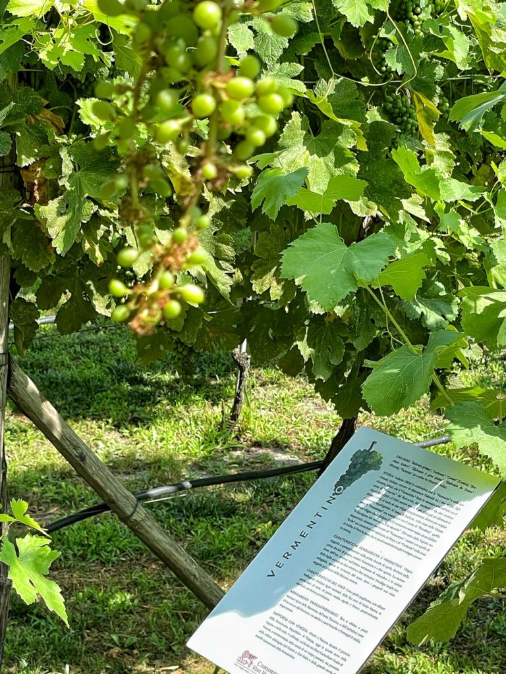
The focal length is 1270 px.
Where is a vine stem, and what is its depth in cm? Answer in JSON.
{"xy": [409, 343], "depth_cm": 161.8}
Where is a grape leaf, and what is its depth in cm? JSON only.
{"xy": [334, 262], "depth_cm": 157.9}
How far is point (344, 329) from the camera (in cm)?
208.6
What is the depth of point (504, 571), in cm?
170.5
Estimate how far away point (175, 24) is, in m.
0.926
